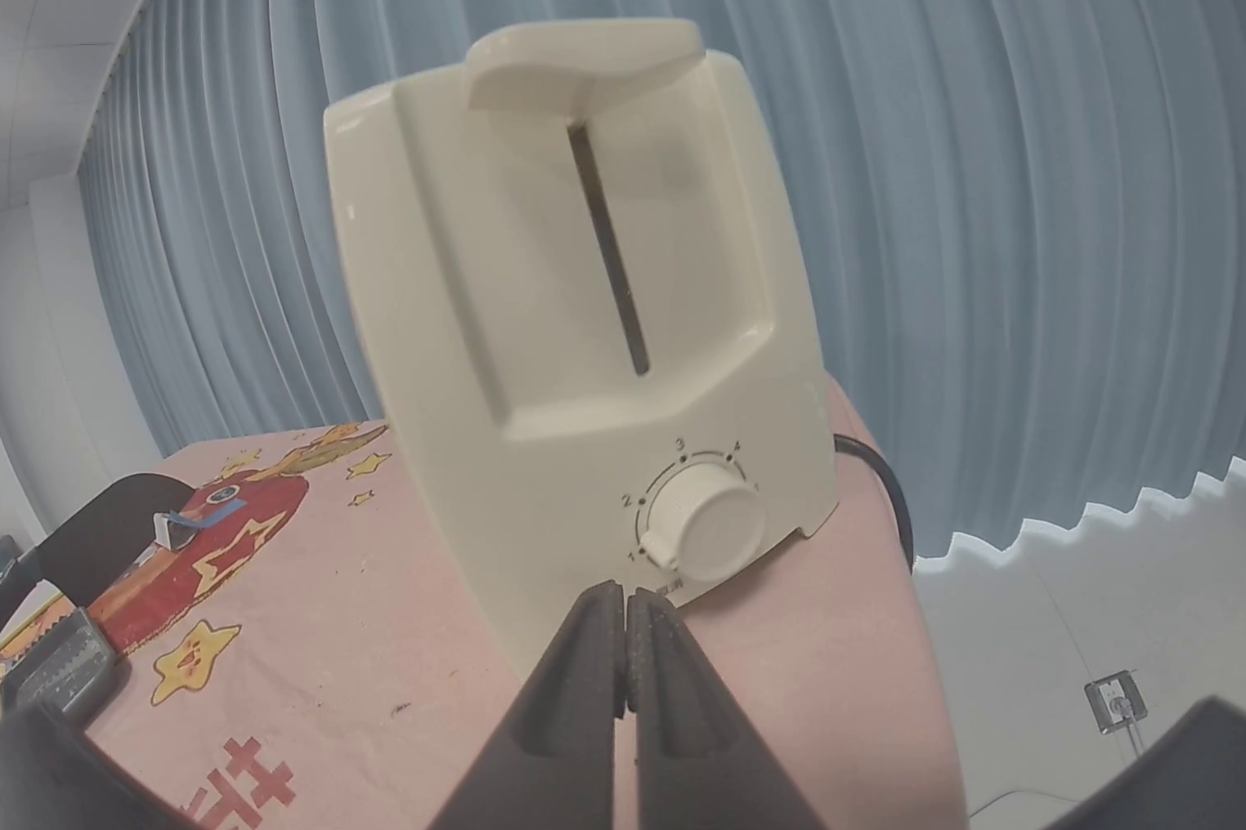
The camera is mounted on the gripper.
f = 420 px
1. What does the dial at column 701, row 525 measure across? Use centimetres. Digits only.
3.1
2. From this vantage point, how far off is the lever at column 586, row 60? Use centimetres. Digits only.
7.6
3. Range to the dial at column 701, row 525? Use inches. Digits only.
4.0
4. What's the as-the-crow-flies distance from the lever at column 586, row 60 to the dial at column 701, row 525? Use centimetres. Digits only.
10.9
